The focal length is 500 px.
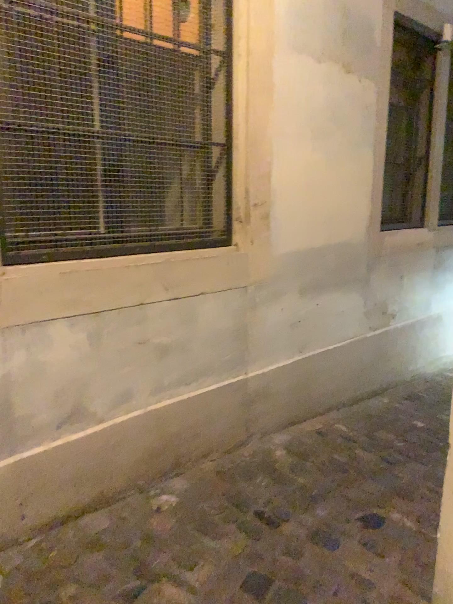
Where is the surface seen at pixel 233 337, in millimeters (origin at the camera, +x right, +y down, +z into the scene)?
(37, 195, 2320)

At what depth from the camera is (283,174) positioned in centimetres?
240

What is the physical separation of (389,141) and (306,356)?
1.60 meters

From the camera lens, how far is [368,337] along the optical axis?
3.19m

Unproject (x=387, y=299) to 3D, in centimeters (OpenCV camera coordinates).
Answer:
(107, 3, 332)

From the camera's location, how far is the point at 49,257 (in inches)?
67.8

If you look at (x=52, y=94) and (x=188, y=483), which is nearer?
(x=52, y=94)

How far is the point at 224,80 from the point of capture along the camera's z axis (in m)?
2.19

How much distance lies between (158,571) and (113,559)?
0.52 ft

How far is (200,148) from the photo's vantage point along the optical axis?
2.17m

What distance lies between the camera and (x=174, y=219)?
83.2 inches

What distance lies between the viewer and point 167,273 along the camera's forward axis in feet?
6.52

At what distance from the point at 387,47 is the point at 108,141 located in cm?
195

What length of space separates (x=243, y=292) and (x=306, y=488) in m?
0.89

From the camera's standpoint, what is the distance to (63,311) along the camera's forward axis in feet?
5.59

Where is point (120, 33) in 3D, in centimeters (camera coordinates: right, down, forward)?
(-40, -100, 190)

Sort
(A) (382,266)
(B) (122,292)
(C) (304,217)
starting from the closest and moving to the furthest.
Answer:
(B) (122,292) → (C) (304,217) → (A) (382,266)

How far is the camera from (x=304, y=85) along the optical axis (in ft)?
7.90

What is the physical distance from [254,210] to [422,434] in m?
1.54

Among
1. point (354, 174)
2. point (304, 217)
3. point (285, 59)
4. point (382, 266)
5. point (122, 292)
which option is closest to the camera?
point (122, 292)

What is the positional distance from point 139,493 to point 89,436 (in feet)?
1.14

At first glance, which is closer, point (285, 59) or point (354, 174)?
point (285, 59)

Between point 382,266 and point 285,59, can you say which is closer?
point 285,59
